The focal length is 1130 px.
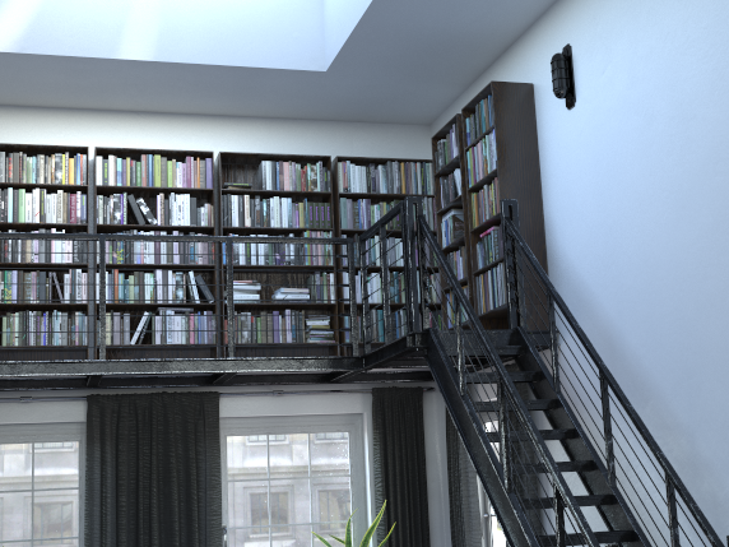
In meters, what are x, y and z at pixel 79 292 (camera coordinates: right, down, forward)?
(-2.00, 0.13, 7.97)

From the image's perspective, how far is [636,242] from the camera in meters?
6.00

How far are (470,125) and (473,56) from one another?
525 mm

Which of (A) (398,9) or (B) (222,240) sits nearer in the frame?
(A) (398,9)

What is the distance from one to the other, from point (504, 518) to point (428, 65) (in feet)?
11.8

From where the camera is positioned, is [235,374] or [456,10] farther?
[235,374]

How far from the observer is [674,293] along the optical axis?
5632 mm

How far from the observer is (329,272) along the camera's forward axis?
8.65 metres

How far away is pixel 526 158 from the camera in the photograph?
282 inches

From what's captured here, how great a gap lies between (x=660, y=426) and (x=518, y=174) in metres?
2.04

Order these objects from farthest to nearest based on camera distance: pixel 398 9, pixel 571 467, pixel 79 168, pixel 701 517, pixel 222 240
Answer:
pixel 79 168 → pixel 222 240 → pixel 398 9 → pixel 571 467 → pixel 701 517

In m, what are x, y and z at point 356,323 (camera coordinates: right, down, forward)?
(-0.06, 0.34, 7.78)

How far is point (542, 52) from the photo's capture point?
23.5 ft

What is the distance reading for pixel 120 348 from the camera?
8.09 meters

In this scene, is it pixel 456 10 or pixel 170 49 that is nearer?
pixel 456 10

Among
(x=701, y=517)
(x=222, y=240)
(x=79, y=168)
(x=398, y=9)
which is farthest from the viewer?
(x=79, y=168)

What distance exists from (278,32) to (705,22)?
3.42 m

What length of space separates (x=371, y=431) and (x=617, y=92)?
3528 mm

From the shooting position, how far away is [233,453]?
8448mm

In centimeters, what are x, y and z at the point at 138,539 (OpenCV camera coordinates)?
(-157, 185, 789)

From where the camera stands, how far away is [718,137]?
5.28 m

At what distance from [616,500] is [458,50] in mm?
3420

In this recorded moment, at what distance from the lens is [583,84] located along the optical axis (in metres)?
6.62
